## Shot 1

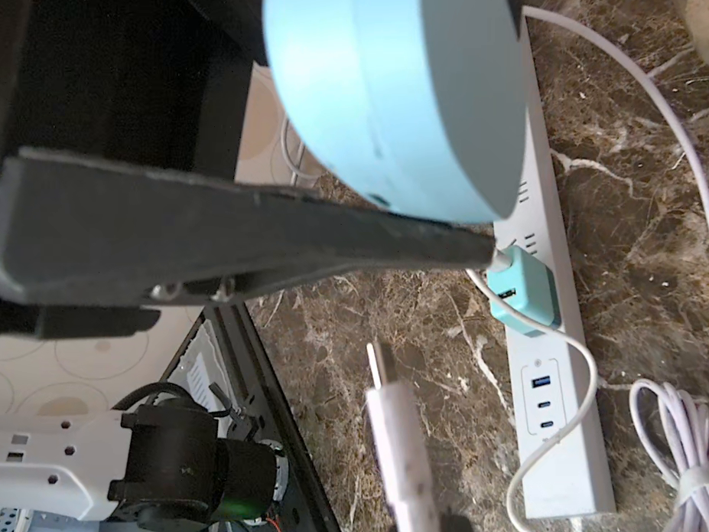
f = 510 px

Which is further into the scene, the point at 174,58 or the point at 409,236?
The point at 174,58.
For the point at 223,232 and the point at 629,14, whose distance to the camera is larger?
The point at 629,14.
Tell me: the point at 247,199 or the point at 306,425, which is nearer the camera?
The point at 247,199.
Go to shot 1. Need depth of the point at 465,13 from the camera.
About 66 millimeters.
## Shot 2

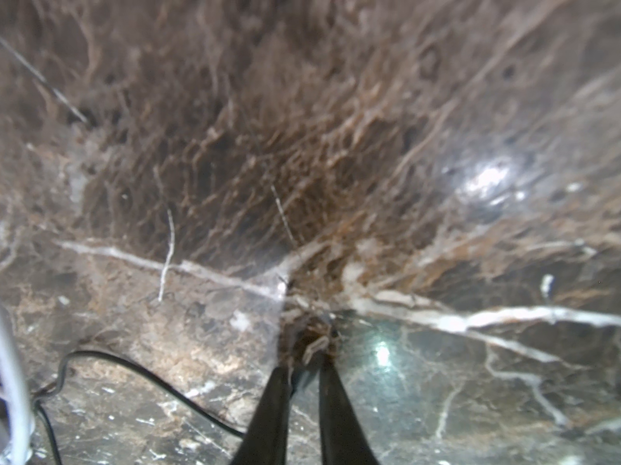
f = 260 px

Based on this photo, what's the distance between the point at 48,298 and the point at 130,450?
About 123 millimeters.
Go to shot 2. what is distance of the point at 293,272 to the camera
About 75 millimeters.
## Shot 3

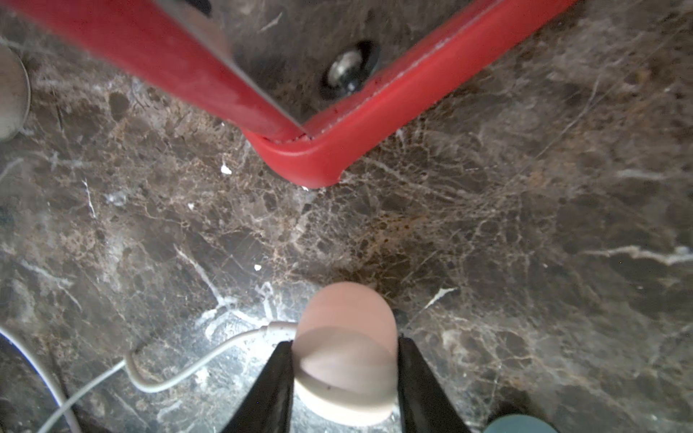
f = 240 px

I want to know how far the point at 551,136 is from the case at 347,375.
About 132 millimeters.
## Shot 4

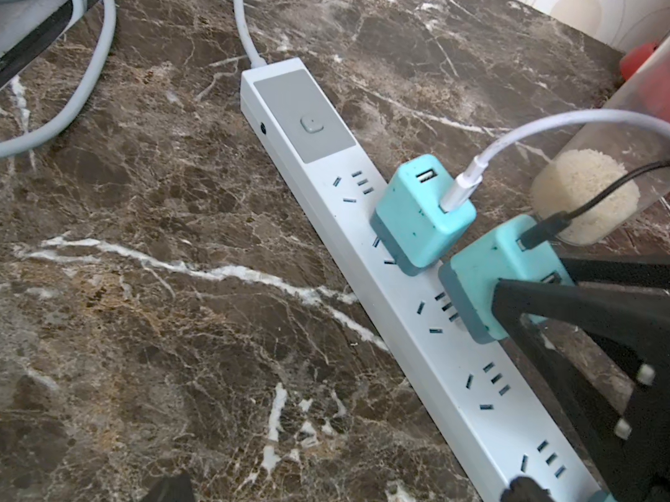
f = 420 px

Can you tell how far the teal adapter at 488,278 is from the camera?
About 177 millimeters.
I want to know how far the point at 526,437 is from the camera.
About 198 millimeters.
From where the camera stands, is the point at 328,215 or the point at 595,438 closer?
The point at 595,438.
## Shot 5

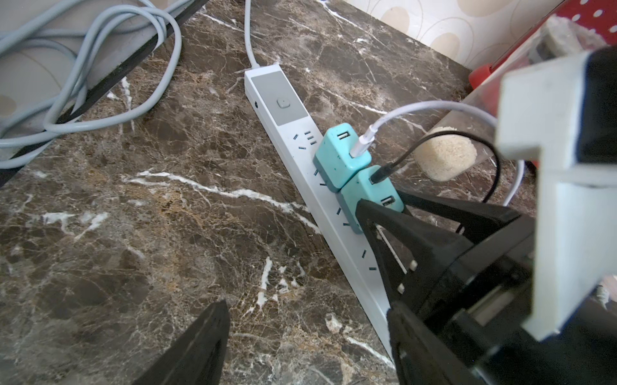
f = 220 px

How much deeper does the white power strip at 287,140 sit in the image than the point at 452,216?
About 79 millimeters.
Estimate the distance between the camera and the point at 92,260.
About 171 millimeters.
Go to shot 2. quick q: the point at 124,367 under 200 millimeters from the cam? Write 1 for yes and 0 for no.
1
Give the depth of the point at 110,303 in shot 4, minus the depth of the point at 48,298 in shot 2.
122 millimeters.
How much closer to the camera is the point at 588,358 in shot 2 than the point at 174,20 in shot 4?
241 millimeters.
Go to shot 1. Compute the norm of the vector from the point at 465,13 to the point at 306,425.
About 487 millimeters.
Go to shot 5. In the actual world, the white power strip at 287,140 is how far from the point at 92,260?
About 188 millimeters.
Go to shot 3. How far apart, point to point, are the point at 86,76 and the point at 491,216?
About 259 millimeters.
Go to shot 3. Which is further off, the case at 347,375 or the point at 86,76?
The point at 86,76.
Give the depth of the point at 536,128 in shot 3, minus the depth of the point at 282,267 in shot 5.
-87 millimeters.
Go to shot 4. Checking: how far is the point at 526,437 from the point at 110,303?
About 218 millimeters.
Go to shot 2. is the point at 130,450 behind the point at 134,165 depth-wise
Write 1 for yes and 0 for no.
1
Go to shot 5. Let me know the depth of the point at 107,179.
About 195 millimeters.
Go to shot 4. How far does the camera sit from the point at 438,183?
About 197 millimeters.
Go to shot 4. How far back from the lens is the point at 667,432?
About 110 millimeters.
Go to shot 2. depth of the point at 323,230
About 67 millimeters.
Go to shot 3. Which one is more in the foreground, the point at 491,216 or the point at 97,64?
The point at 491,216.
